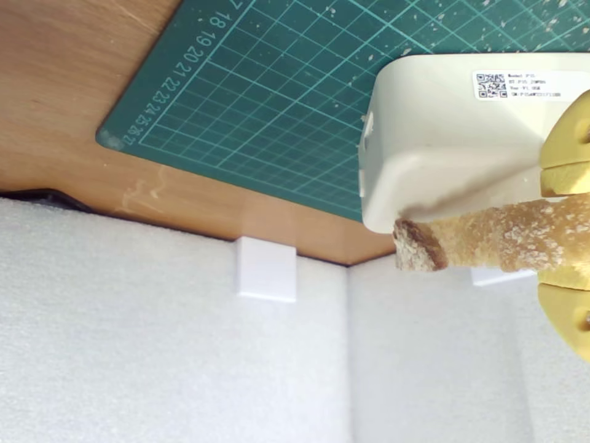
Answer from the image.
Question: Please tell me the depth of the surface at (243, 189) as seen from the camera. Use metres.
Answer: About 0.406 m from the camera.

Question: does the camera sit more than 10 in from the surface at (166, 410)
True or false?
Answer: true

